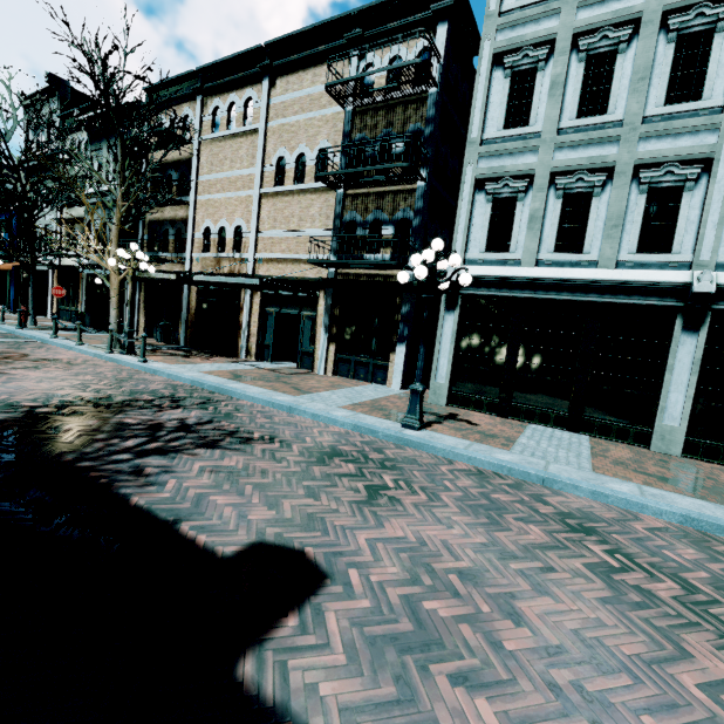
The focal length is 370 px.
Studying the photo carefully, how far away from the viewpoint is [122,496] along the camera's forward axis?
3904mm

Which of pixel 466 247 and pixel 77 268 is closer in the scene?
pixel 466 247

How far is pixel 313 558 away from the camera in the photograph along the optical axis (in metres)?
3.25

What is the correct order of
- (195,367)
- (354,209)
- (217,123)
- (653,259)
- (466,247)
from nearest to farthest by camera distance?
(653,259) < (466,247) < (195,367) < (354,209) < (217,123)

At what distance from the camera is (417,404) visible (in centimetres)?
732

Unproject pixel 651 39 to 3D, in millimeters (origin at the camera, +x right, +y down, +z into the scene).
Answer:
(5991, -6664, 7783)

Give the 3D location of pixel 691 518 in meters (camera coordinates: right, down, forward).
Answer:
(4.19, 1.99, 4.75)

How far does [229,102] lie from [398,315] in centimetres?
1202

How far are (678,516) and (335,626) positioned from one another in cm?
483

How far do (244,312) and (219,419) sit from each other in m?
9.15

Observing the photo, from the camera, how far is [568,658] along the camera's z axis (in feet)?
8.23

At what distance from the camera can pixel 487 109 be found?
9.61 metres

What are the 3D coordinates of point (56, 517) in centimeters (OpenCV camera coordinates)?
(-278, 141, 341)

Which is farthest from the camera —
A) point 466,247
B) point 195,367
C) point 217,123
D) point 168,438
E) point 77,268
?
point 77,268

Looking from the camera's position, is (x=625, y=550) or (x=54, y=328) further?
(x=54, y=328)

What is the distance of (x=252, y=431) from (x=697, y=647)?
5.84 meters

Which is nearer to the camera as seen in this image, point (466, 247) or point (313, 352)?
point (466, 247)

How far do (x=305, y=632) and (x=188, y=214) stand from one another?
18.6 meters

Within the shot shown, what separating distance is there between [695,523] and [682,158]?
23.5ft

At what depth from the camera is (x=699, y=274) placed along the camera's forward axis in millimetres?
7376

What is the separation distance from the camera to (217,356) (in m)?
15.0

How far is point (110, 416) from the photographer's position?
6.43 metres

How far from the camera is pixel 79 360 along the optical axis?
11347mm
